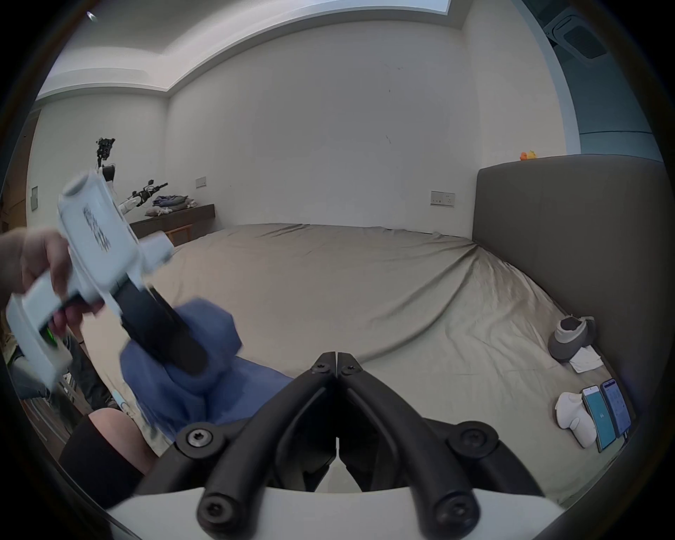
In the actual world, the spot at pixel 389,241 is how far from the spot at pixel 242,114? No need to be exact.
164 cm

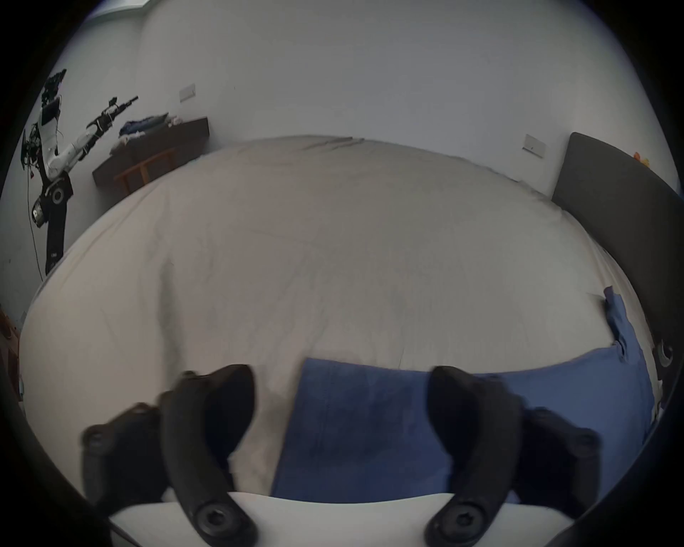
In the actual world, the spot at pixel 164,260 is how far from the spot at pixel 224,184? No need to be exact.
26 cm

